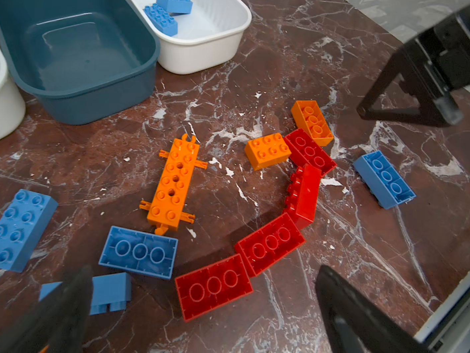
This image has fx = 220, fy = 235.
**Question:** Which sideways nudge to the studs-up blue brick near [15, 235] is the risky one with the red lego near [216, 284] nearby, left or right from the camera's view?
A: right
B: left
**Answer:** A

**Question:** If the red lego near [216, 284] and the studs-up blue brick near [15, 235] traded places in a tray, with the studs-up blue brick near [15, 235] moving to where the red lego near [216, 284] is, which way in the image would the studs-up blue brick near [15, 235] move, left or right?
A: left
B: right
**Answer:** B

